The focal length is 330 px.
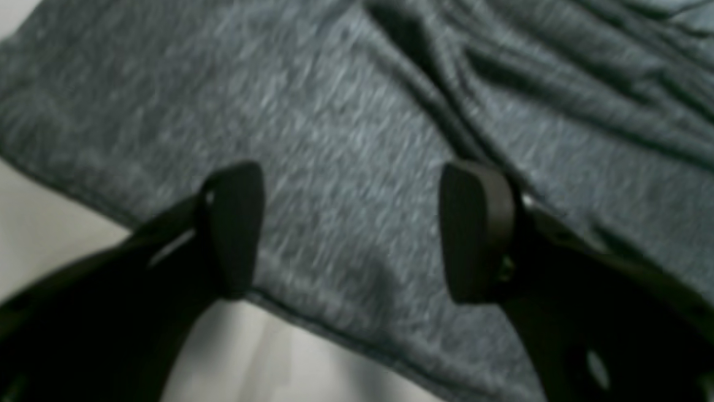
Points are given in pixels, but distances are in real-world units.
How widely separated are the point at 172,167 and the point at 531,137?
21.0 centimetres

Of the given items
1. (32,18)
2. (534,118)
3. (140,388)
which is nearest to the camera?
(140,388)

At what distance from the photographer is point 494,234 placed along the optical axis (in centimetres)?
7.6

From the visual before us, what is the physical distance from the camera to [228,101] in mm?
170

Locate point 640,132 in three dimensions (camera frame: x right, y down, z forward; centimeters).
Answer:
(19.6, -4.8, 22.9)

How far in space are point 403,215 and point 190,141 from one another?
0.117 metres

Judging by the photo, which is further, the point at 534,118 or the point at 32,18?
the point at 534,118

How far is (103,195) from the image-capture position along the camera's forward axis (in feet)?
0.486

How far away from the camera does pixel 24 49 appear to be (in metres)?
0.146

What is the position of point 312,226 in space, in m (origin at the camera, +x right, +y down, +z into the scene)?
(-0.023, 0.013, 0.173)

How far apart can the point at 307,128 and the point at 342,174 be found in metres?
0.030

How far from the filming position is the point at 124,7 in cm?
15.9

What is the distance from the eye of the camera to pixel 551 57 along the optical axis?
229 mm

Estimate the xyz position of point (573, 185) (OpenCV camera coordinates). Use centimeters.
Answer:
(14.0, -1.0, 21.6)

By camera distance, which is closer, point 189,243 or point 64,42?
point 189,243

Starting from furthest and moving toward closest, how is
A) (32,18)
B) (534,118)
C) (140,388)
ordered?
(534,118), (32,18), (140,388)

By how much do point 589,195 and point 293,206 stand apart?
0.626 feet

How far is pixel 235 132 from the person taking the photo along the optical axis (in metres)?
0.170

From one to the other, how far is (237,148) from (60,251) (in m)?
0.087

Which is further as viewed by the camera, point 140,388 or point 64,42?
point 64,42

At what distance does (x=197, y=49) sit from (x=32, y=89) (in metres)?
0.073

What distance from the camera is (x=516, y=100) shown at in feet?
0.709

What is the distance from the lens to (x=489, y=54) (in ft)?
0.678
